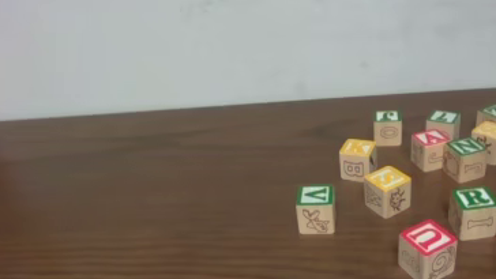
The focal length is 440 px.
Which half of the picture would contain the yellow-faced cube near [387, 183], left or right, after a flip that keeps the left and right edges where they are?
right
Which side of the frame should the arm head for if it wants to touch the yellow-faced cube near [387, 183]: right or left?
right
